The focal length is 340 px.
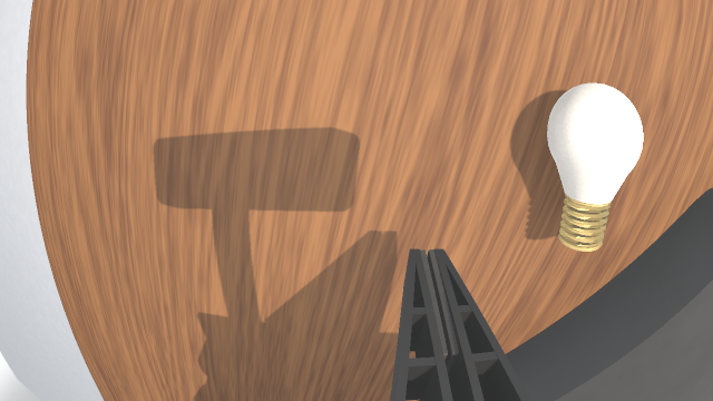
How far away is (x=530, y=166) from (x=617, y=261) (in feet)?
0.215

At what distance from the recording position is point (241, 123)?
0.117 meters

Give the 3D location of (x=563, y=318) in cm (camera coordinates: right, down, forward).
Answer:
(9.4, 5.4, 13.0)

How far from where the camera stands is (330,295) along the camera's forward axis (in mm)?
140

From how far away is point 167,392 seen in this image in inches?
7.85

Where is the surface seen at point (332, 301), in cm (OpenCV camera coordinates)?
(-1.0, 4.3, 14.1)

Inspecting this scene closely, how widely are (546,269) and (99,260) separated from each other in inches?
8.99

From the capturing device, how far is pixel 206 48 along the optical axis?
10.8cm

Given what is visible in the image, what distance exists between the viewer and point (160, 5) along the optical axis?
0.335ft

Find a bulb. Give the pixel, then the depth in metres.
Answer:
[592,157], 0.077 metres

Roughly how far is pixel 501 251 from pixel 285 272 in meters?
0.087

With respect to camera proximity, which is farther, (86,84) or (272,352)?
(272,352)

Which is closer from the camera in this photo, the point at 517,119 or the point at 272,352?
the point at 517,119

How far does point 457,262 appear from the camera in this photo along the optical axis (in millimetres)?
126

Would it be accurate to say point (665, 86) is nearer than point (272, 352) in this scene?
Yes

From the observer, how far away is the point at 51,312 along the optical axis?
5.200 feet

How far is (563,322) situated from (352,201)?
4.31 inches

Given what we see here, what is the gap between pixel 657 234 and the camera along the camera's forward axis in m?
0.110
